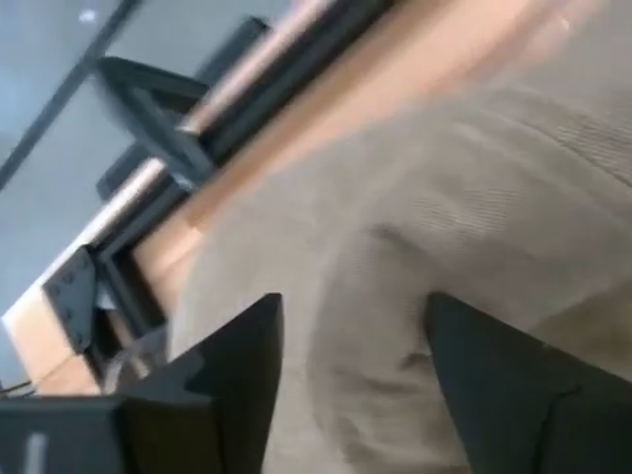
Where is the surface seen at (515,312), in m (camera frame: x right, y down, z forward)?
(0.054, 0.020, 0.114)

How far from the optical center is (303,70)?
219 mm

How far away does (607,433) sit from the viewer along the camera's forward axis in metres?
0.048

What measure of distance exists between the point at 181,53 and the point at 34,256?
1016mm

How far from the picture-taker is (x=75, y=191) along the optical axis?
1.515 m

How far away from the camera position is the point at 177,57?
1.255 metres

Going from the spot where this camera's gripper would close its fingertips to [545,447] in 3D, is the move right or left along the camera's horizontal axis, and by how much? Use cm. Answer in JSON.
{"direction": "right", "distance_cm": 2.2}

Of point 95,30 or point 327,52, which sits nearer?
point 327,52

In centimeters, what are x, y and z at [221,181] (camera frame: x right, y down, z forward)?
(-5.7, -3.4, 25.9)

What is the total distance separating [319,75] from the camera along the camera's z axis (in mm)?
224

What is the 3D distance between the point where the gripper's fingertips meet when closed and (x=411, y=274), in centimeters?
1.9

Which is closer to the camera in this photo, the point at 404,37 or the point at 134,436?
the point at 134,436

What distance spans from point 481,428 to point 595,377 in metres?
0.024

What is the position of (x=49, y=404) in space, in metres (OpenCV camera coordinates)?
(-0.022, 0.014, 0.035)

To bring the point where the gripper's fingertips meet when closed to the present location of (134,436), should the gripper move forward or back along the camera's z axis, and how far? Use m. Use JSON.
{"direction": "back", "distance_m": 0.072}

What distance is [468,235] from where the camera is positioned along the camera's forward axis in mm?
111

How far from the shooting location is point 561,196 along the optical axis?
0.110 meters

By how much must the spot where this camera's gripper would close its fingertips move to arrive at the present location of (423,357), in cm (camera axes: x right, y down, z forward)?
(1.9, 1.3, 0.8)

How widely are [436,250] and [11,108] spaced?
203.3 centimetres

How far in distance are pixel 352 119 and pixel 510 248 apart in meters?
0.130

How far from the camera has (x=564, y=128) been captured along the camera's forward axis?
0.368 ft

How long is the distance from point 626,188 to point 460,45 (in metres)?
0.114

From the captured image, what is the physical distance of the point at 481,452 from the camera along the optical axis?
78 mm

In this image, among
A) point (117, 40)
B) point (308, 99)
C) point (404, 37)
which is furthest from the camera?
point (117, 40)

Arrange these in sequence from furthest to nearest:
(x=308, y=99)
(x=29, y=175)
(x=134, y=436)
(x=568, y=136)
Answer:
(x=29, y=175), (x=308, y=99), (x=568, y=136), (x=134, y=436)

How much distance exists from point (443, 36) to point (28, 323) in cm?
38.1

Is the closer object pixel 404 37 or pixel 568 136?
pixel 568 136
